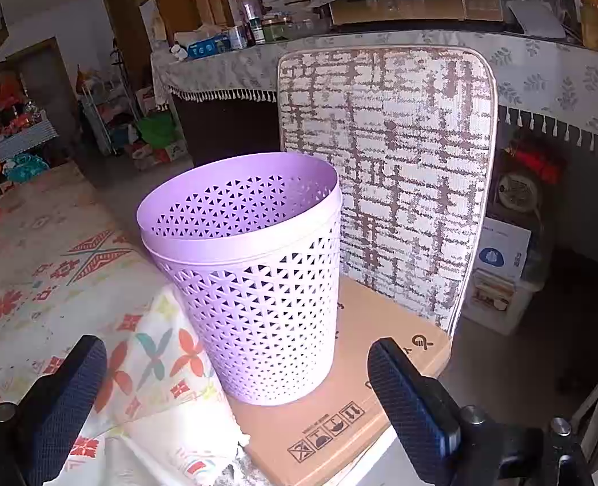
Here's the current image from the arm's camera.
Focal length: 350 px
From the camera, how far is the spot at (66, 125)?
~3866 millimetres

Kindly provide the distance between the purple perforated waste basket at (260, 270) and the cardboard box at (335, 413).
~228 millimetres

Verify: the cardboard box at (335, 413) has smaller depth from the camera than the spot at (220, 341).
nope

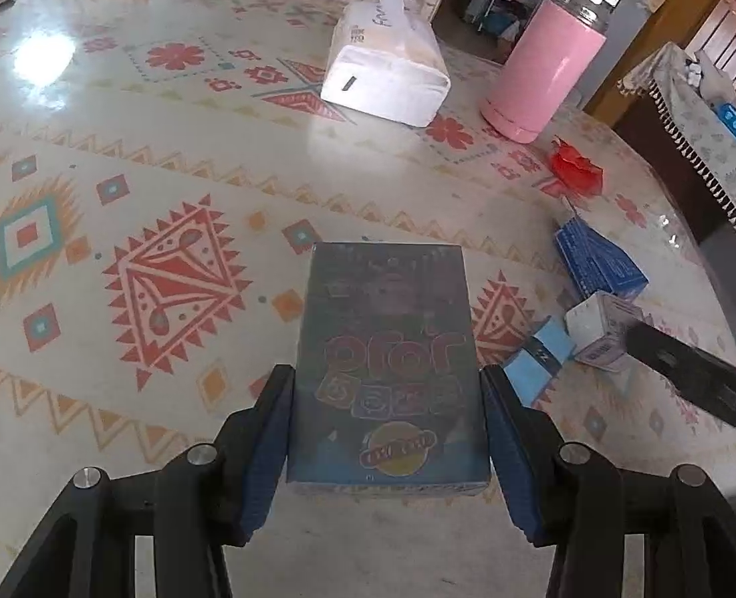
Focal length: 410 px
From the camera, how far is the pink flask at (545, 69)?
~303 millimetres

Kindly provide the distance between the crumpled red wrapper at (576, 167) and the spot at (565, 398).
~255 millimetres

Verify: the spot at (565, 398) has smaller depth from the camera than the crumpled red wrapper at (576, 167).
yep

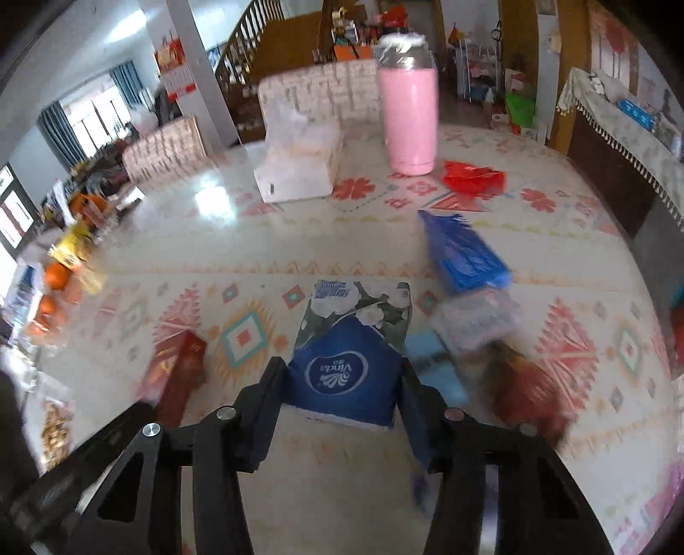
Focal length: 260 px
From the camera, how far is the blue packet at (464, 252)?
~183 millimetres

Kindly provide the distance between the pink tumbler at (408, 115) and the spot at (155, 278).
~380 millimetres

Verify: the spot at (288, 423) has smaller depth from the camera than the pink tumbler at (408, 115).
yep

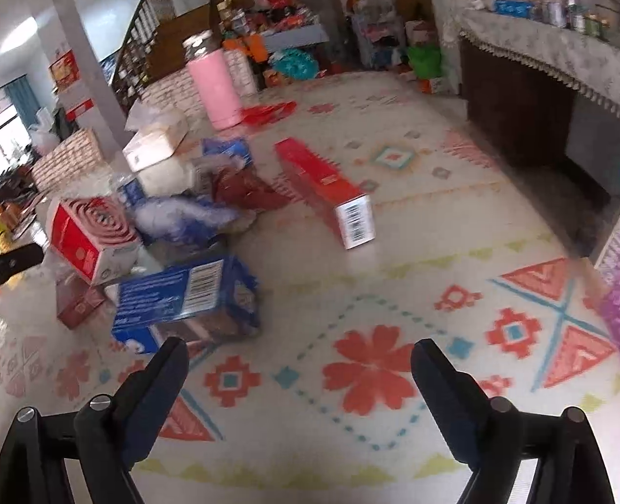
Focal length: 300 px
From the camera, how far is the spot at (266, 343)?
~177 millimetres

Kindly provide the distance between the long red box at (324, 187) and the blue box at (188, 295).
~116 millimetres

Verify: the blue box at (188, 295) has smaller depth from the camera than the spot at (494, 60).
yep

